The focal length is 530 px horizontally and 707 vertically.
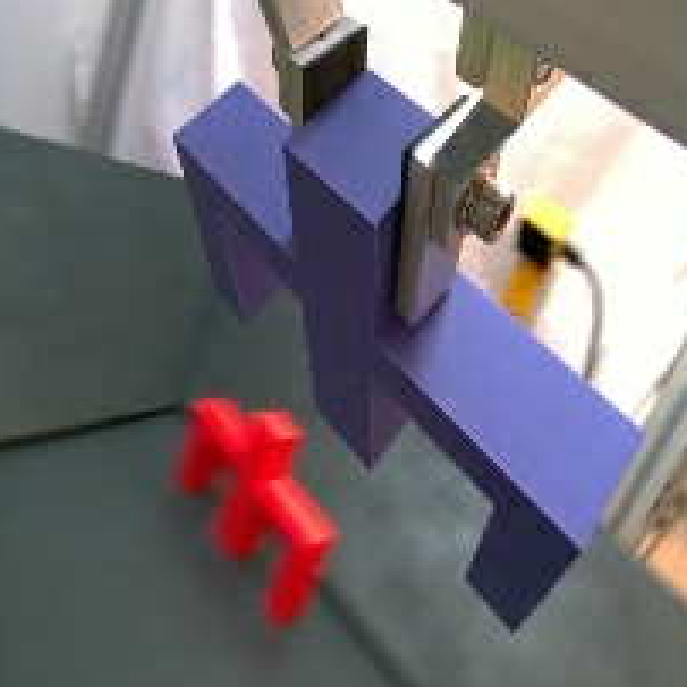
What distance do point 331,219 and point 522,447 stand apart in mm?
61

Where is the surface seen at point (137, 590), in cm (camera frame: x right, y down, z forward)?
(-15.5, 14.0, 39.7)

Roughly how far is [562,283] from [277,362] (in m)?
0.318

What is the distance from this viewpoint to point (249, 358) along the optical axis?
1.992ft

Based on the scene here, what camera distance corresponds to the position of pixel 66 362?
48.1 cm

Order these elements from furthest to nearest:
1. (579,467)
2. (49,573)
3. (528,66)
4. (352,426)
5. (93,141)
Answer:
(93,141)
(49,573)
(352,426)
(579,467)
(528,66)

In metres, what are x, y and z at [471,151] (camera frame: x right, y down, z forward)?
(0.025, -0.029, 0.106)

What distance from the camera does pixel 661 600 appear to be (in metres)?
0.463

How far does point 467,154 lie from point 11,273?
18.09 inches

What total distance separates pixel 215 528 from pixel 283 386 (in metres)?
0.148

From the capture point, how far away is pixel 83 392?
19.39 inches

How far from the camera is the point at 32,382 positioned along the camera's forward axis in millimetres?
452

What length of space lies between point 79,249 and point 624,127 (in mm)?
552

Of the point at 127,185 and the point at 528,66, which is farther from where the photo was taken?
the point at 127,185

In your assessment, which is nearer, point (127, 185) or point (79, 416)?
point (79, 416)

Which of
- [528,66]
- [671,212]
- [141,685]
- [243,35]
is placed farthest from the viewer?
[243,35]

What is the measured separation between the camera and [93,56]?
945 millimetres

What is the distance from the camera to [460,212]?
111mm

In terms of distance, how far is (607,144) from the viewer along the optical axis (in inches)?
21.94

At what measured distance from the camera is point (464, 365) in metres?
0.138

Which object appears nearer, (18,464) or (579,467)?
(579,467)

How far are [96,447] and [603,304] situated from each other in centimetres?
51.2

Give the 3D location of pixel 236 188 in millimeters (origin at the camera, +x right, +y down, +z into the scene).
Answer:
(-34, -37, 169)
